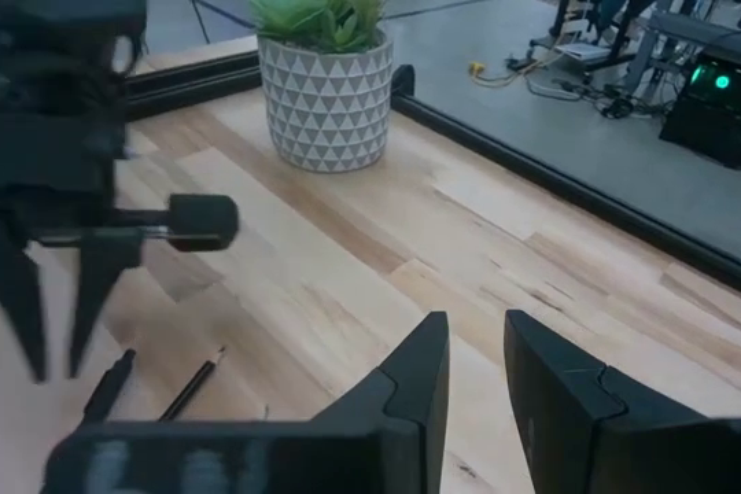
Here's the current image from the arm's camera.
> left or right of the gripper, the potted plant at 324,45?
left
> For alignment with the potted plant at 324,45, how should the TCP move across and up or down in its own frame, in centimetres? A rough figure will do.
left: 11 cm, up: 9 cm
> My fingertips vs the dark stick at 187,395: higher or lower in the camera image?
higher
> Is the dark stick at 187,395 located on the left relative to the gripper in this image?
yes
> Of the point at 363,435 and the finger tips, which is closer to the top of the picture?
the finger tips
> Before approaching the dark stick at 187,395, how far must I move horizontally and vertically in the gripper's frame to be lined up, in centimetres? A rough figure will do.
left: 17 cm, down: 13 cm
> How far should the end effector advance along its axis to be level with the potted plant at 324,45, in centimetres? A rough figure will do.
roughly 35 cm
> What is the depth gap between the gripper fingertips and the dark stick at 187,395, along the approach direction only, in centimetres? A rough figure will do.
roughly 13 cm
